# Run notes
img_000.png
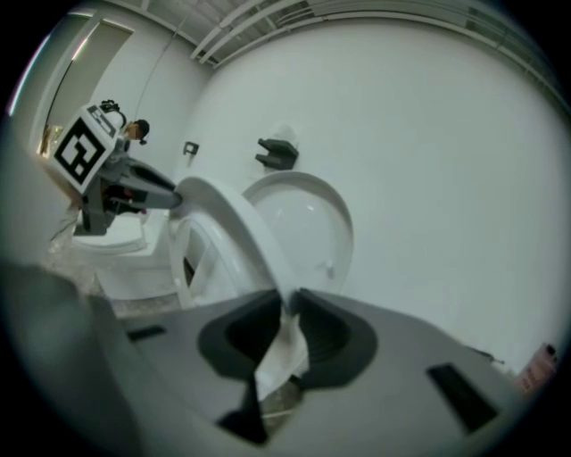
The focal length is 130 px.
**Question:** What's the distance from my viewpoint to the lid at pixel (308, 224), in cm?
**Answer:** 30.9 centimetres.

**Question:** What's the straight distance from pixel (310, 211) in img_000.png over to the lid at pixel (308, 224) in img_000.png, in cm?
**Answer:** 3.0 centimetres.

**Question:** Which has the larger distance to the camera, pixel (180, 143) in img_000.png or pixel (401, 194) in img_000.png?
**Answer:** Pixel (180, 143) in img_000.png.

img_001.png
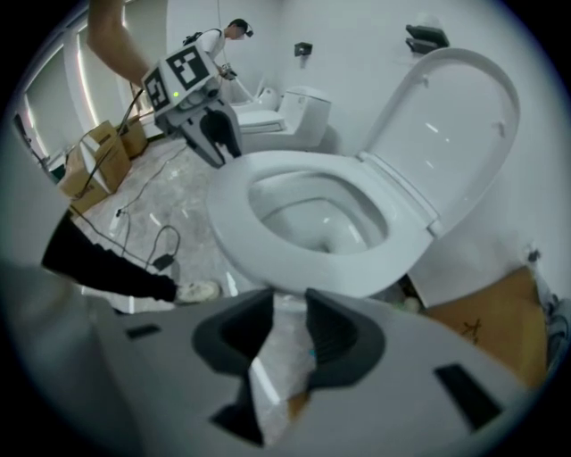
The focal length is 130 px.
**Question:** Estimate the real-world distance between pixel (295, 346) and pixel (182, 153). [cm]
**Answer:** 204.5 centimetres.

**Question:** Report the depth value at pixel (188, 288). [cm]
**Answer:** 43.1 centimetres.

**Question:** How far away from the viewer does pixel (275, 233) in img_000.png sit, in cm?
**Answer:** 33.8 centimetres.

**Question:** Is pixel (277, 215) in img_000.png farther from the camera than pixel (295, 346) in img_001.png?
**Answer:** No.

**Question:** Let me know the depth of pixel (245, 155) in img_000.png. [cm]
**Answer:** 68.7 centimetres.

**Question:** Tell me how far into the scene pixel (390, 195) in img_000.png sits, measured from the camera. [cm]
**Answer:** 36.4 centimetres.

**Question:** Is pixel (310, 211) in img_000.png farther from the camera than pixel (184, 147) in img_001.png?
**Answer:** No.

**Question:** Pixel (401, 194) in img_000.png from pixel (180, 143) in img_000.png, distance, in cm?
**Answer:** 245.4 centimetres.

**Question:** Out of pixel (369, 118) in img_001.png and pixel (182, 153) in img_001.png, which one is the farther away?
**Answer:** Pixel (182, 153) in img_001.png.

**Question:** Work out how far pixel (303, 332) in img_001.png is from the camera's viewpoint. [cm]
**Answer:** 46.7 centimetres.

